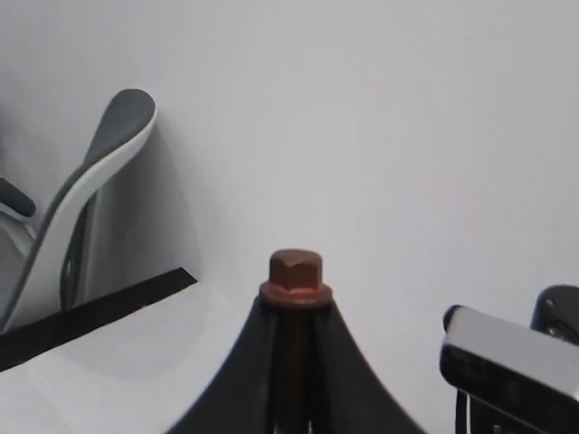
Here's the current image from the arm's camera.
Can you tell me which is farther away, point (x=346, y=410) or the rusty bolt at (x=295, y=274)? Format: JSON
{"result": "rusty bolt at (x=295, y=274)"}
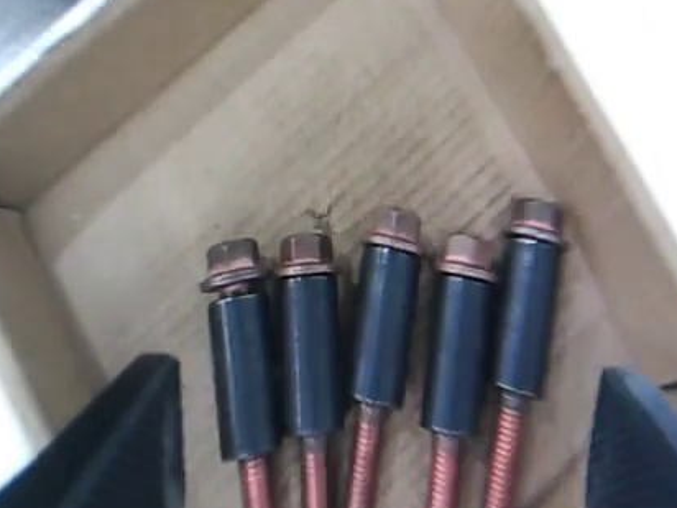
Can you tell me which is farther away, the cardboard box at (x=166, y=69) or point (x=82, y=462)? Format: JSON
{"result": "cardboard box at (x=166, y=69)"}
